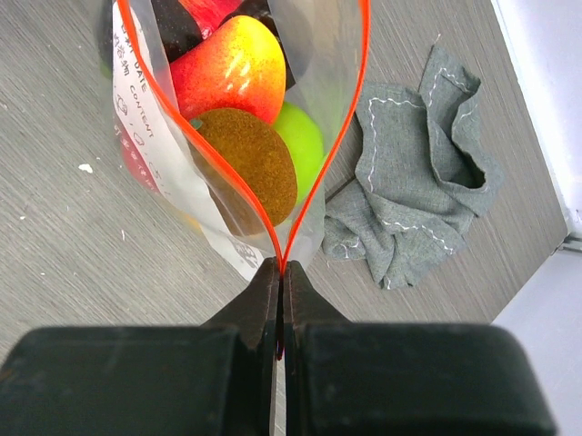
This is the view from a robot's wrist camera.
Input: What is the distance between the camera and the point at (185,233)? Measure in centimetres. Just the number.
Output: 34.5
Input: What is the distance between the camera and the point at (16,366)? Measure in centimetres. Just the number.
Output: 3.2
Input: What is the distance between the camera and the point at (441,68)? Measure in centimetres. Just the number.
Output: 43.8
